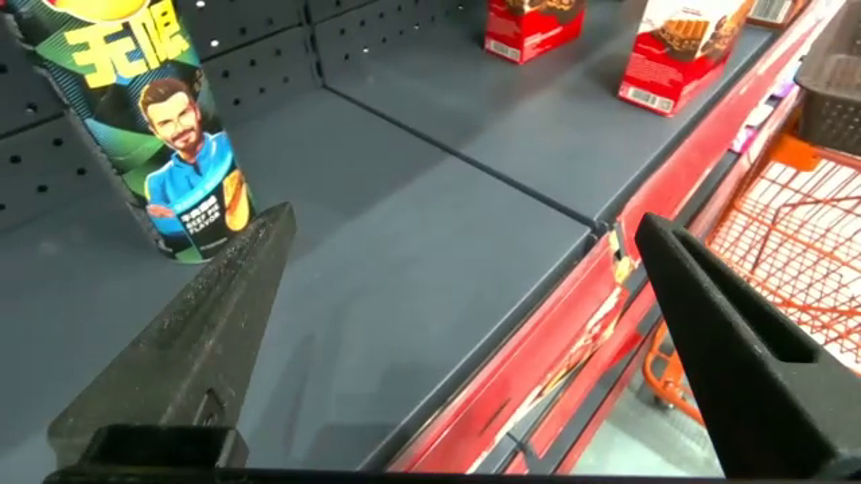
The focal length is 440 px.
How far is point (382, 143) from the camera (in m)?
0.36
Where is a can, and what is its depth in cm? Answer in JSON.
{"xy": [112, 47], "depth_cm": 19.1}
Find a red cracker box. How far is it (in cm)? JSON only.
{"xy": [533, 26], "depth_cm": 44.1}
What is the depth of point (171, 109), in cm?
22.2
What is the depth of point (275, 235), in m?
0.11
